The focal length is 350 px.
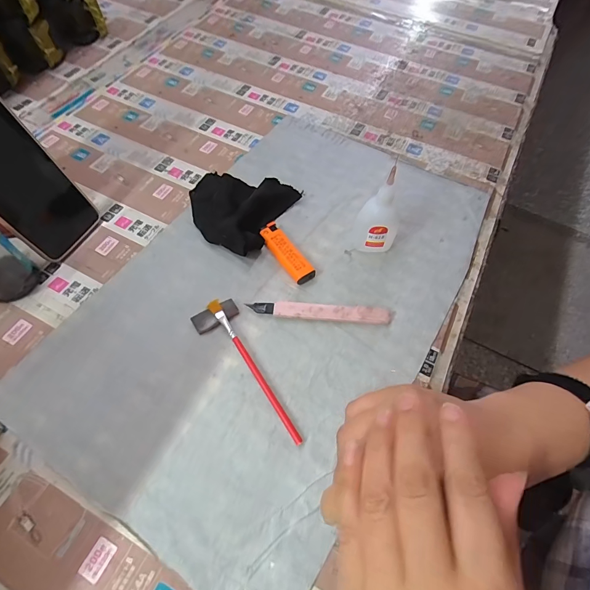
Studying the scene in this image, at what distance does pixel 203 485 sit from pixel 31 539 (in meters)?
0.123

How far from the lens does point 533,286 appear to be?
120.5 cm

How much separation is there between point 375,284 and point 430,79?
400 millimetres

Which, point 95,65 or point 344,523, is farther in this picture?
point 95,65

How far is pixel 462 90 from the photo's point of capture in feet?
1.768

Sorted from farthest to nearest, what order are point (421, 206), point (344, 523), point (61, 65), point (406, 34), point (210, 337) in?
point (406, 34) → point (61, 65) → point (421, 206) → point (210, 337) → point (344, 523)

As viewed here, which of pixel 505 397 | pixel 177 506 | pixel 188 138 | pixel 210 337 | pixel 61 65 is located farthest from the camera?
pixel 61 65

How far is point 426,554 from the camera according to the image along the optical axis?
0.134 metres

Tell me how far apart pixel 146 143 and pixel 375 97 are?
1.125 feet

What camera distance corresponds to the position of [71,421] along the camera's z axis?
0.946 feet

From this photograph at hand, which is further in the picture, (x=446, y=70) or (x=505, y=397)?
(x=446, y=70)

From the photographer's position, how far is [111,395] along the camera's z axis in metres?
0.298

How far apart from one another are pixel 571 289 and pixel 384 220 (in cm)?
122.4

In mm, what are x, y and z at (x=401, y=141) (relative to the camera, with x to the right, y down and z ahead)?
(147, -212, 482)

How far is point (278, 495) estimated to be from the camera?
0.265 meters

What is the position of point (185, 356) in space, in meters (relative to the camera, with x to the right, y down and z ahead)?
(-0.100, 0.056, 0.318)

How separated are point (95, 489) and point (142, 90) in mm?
532

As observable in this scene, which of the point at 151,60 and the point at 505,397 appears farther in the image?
the point at 151,60

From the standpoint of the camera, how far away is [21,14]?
19.05 inches

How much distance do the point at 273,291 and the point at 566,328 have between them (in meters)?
1.200

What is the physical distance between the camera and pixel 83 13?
55.2 centimetres

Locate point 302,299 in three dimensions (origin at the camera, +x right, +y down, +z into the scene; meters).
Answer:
(0.008, 0.004, 0.354)

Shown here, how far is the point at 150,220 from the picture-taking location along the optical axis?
1.327 ft
